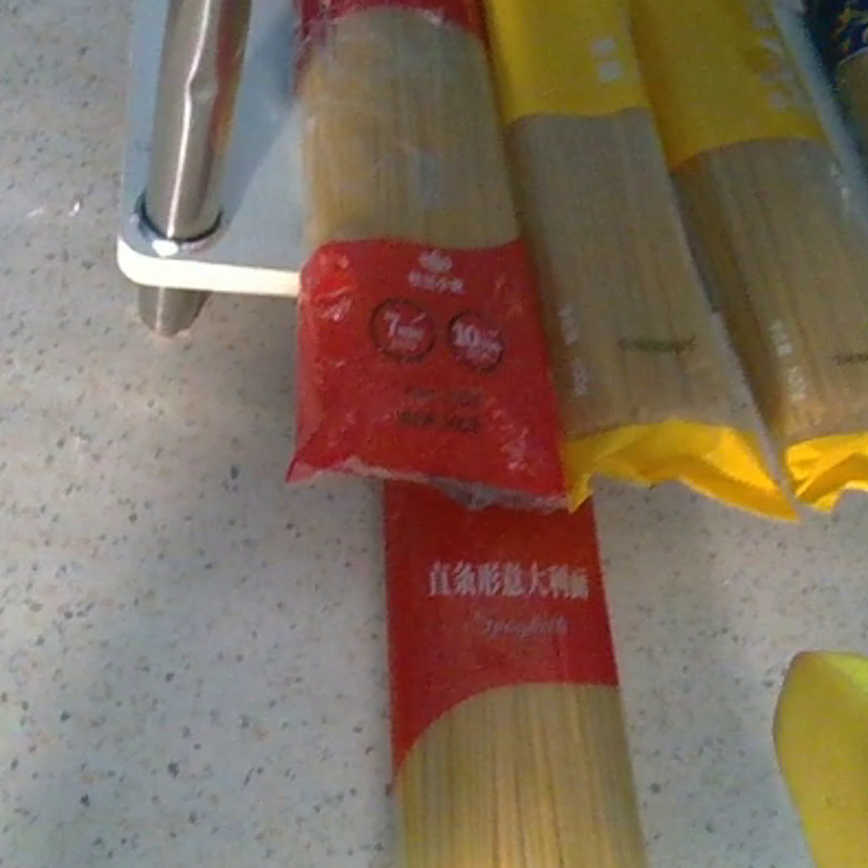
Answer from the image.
To bring the yellow pack at (651, 388) within the gripper's grasp, should the gripper travel toward the camera image's right side?

yes

Which side of the yellow pack at (651, 388) needs a block so the red plastic spaghetti pack at (421, 344) can't slide sideways into it, left or right, from the camera's view?

left

